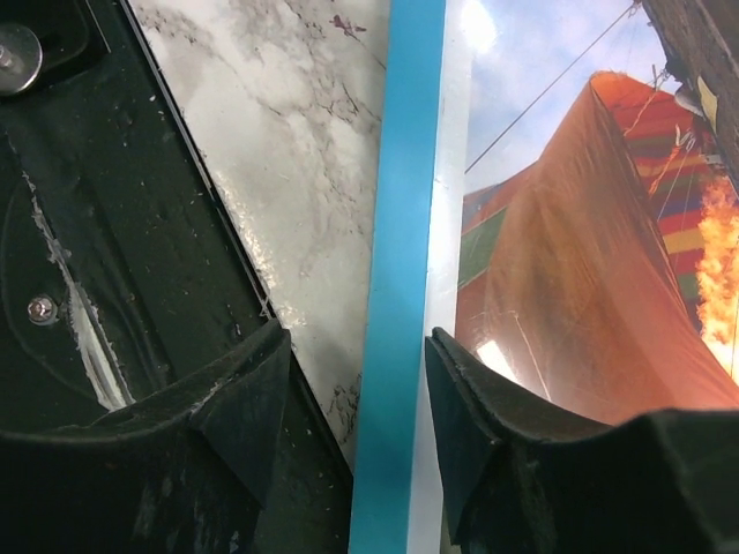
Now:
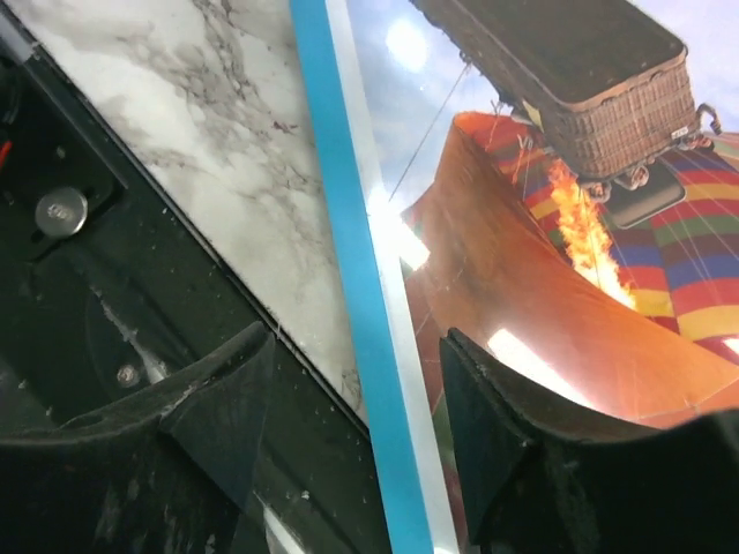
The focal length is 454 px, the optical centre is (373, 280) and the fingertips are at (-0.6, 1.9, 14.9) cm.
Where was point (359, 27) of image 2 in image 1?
out of view
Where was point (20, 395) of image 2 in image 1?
out of view
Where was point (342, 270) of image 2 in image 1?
[376, 246]
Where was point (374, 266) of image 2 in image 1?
[424, 253]
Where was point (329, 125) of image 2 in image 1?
[413, 40]
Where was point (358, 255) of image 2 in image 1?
[404, 232]
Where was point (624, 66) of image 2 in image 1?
out of view
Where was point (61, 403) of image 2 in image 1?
out of view
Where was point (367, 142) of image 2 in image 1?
[461, 76]
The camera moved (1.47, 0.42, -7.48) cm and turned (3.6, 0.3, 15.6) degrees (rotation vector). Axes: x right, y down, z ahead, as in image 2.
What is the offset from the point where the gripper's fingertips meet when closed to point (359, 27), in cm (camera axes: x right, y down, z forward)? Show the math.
Same point in image 1: out of view, so can't triangulate
Estimated depth: about 25.7 cm
Right of the camera: about -0.8 cm
Down from the camera: about -14.5 cm
From the fingertips = (right, down, depth) - fingertips = (-0.8, -14.5, 25.7) - (-0.6, 1.9, 14.9) = (-0.2, -16.4, 10.8) cm
If I closed now, would that point be between the fingertips? no
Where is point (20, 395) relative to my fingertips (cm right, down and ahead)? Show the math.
Same point in image 1: out of view, so can't triangulate
Estimated depth: about 25.0 cm
Right of the camera: about -19.8 cm
Down from the camera: about 6.4 cm
From the fingertips = (right, down, depth) - fingertips = (-19.8, 6.4, 25.0) - (-0.6, 1.9, 14.9) = (-19.2, 4.5, 10.1) cm
If I closed now, would that point be between the fingertips? no
